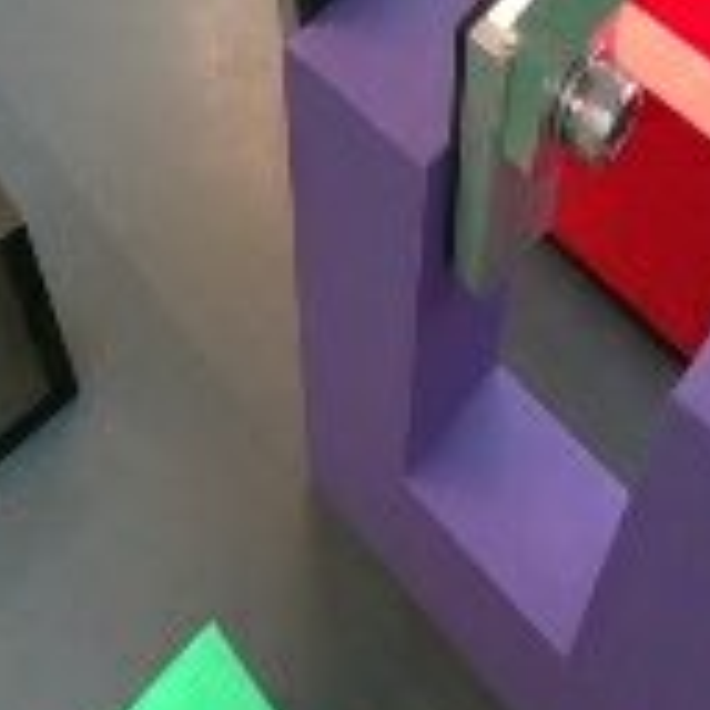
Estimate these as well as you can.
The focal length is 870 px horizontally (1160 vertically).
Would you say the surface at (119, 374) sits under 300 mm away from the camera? yes
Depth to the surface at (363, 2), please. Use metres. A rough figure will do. 0.15
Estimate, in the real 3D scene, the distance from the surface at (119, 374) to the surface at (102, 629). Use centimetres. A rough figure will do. 5
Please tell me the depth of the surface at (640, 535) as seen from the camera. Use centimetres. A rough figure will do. 13
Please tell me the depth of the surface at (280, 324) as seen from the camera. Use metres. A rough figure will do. 0.23
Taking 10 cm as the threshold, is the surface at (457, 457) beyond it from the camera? yes
